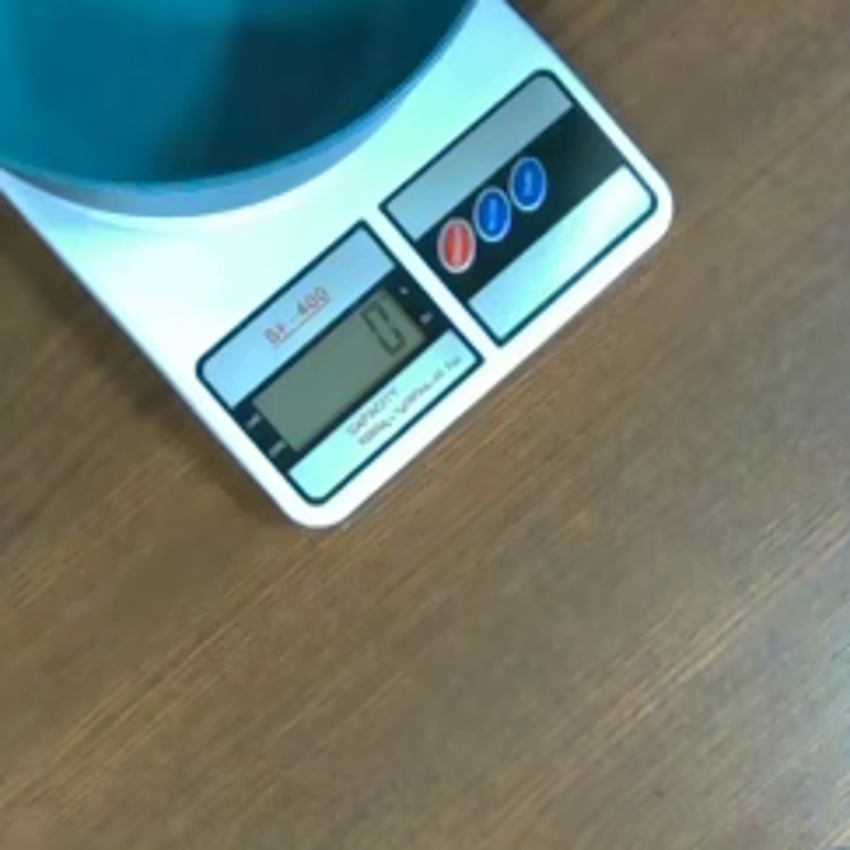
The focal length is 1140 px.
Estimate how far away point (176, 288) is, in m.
0.334
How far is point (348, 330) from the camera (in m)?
0.335
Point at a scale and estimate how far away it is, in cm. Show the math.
Pixel: (337, 309)
Edges: (148, 354), (525, 25)
Size in the image = sqrt((525 - 148)^2 + (354 - 25)^2) = 500 px
Real size ≈ 15.1 cm
Distance from the camera = focal length * real size / size in the image = 1140 * 15.1 / 500 = 34.4 cm
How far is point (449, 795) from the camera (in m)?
0.338
